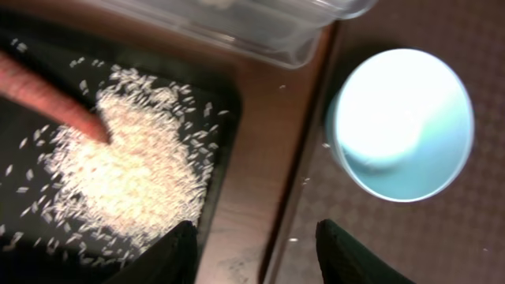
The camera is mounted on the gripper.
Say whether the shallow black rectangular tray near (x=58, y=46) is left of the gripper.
Yep.
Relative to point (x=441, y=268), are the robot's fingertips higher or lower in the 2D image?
Higher.
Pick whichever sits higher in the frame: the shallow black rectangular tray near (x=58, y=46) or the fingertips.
The shallow black rectangular tray near (x=58, y=46).
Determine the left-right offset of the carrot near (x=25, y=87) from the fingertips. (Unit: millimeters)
165 mm to the left.
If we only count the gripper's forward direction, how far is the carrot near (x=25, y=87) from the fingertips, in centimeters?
11 cm.
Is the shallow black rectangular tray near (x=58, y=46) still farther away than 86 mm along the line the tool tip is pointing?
Yep.
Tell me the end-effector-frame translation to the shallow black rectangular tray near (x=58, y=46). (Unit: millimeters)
158 mm to the left, 52 mm up, 147 mm forward.
